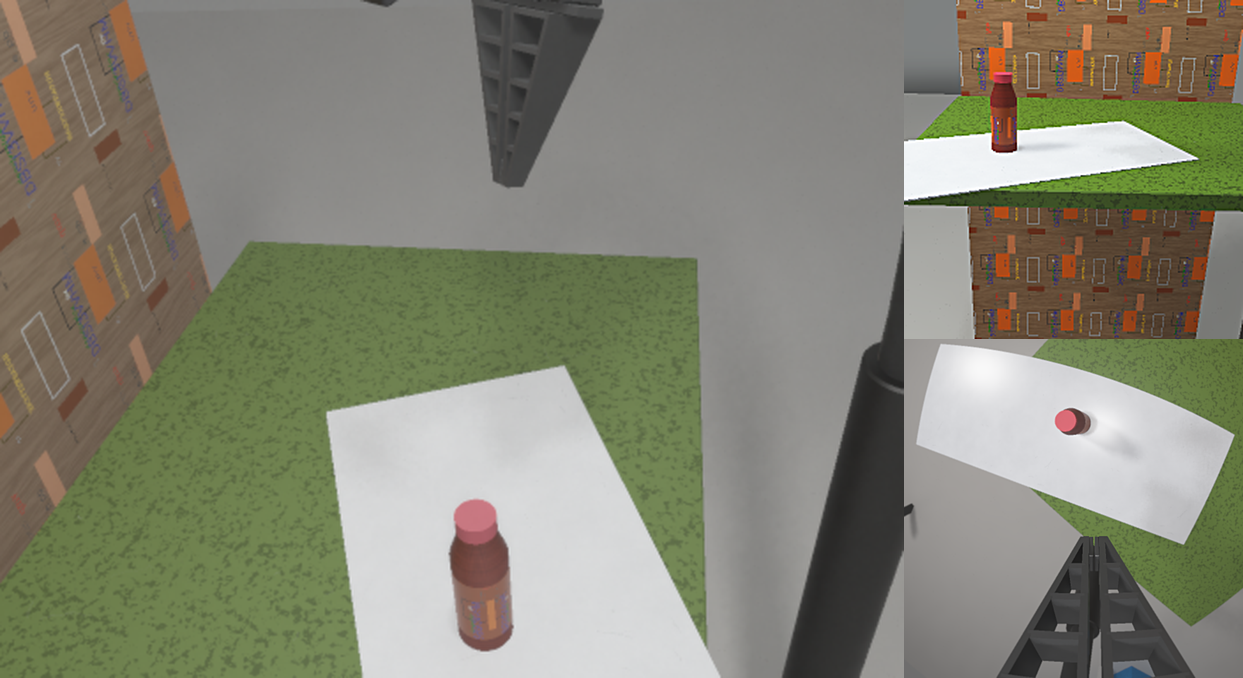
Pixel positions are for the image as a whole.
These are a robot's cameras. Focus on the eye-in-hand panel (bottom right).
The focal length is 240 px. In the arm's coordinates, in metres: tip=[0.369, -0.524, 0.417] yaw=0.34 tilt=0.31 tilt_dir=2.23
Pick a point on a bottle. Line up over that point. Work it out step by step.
Bottle: at (1071, 422)
Spot straight below the gripper: (1110, 464)
Gap right in the picture ≈ -0.050 m
Gap up in the picture ≈ 0.077 m
Picture right, in the arm's axes = (cos(yaw), sin(yaw)) = (cos(0.34), sin(0.34)) = (0.943, 0.333)
Picture up, in the arm's axes = (-sin(yaw), cos(yaw)) = (-0.333, 0.943)
Move = gap right × picture right + gap up × picture up = -0.050 × (0.943, 0.333) + 0.077 × (-0.333, 0.943) = (-0.073, 0.056) m
New position = tip + move = (0.369, -0.524) + (-0.073, 0.056) = (0.296, -0.468) m
Distance to move = √((-0.073)² + 0.056²) = 0.092 m
Lined up already (within 0.02 m)? 0.092 ≥ 0.02, so no
